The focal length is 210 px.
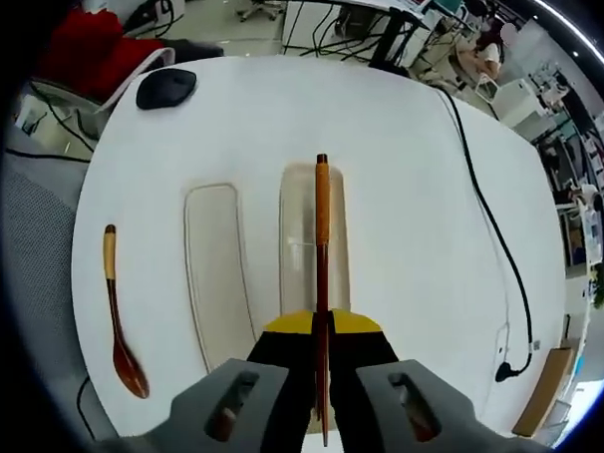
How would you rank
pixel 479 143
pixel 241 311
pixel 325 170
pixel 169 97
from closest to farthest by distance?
1. pixel 325 170
2. pixel 241 311
3. pixel 169 97
4. pixel 479 143

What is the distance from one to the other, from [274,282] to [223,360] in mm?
85

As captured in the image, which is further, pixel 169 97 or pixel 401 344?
pixel 169 97

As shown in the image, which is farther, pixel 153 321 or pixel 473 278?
pixel 473 278

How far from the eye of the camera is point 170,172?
7.04 inches

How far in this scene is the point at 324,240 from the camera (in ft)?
0.405

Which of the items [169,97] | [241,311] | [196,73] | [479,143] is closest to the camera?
[241,311]

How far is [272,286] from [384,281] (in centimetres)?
10.0

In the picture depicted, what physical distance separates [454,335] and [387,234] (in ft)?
0.501

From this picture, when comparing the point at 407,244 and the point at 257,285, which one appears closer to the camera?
the point at 257,285

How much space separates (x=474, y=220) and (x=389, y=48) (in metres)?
0.486

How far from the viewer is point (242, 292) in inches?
6.38

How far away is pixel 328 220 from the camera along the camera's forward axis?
12.6 centimetres

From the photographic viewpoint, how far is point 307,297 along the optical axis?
165 mm

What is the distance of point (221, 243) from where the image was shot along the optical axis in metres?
0.169

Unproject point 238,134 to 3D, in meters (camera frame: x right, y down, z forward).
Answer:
(-0.067, -0.095, 0.198)

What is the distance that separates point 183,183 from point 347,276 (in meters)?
0.173

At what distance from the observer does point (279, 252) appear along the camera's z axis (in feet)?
0.571

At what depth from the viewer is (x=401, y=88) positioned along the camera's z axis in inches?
10.25

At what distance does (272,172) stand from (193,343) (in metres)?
0.172

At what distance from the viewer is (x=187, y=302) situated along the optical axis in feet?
0.502

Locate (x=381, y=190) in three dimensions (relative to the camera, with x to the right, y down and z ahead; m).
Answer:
(0.081, -0.037, 0.203)

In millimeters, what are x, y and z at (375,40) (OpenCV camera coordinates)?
(673, -1820, 1366)
